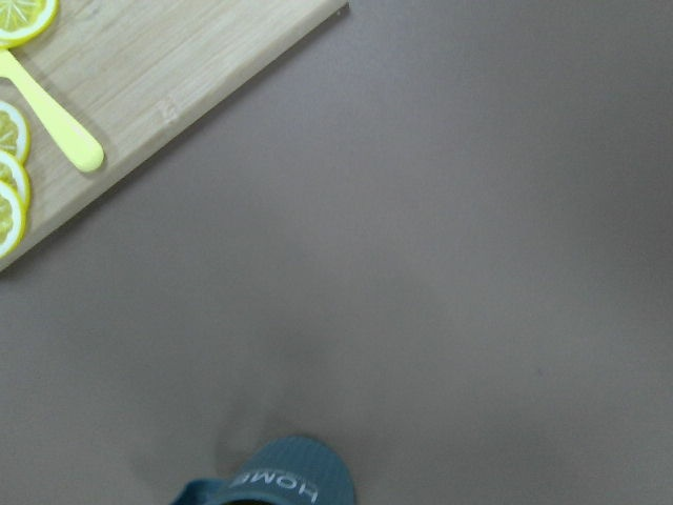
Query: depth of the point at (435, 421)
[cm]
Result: The camera is 30.9 centimetres from the point at (435, 421).
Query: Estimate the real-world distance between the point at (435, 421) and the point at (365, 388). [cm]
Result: Close to 4.9 centimetres.
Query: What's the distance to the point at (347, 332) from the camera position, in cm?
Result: Looks like 32.0 centimetres.
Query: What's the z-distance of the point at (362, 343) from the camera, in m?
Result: That's 0.318 metres.
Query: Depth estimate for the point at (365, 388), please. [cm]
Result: Roughly 31.6 centimetres from the viewpoint.
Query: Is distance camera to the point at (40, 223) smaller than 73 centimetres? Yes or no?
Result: yes
